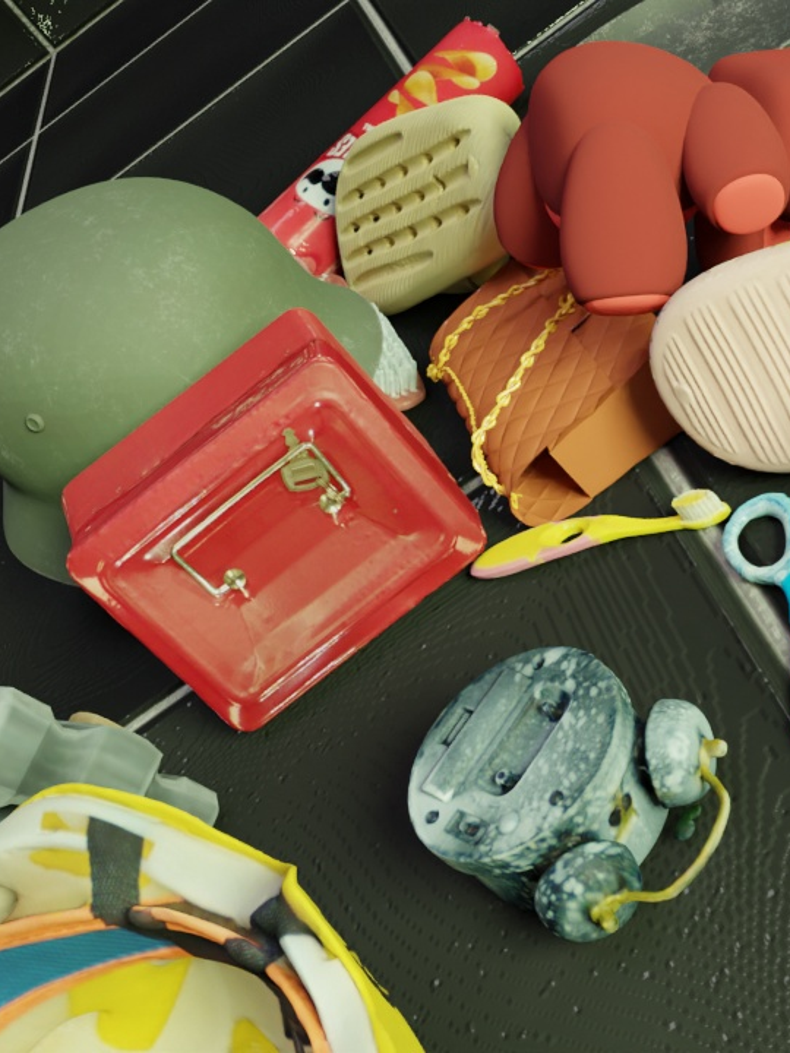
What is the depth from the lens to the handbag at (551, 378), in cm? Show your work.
Opposite edges: (479, 287), (625, 474)
True size across the line of sight ≈ 11.9 cm
Size in pixels = sqrt((625 - 479)^2 + (474 - 287)^2) = 237 px
Focal length ≈ 1340 px
Depth = focal length * true size / size in pixels = 1340 * 11.9 / 237 = 67.3 cm
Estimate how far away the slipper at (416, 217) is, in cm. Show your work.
Opposite edges: (425, 107), (425, 300)
True size across the line of sight ≈ 11.5 cm
Size in pixels = 300 - 107 = 193 px
Depth = focal length * true size / size in pixels = 1340 * 11.5 / 193 = 79.8 cm
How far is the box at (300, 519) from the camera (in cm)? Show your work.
Opposite edges: (124, 629), (402, 413)
True size across the line of sight ≈ 17.0 cm
Size in pixels = sqrt((402 - 124)^2 + (629 - 413)^2) = 352 px
Depth = focal length * true size / size in pixels = 1340 * 17.0 / 352 = 64.7 cm
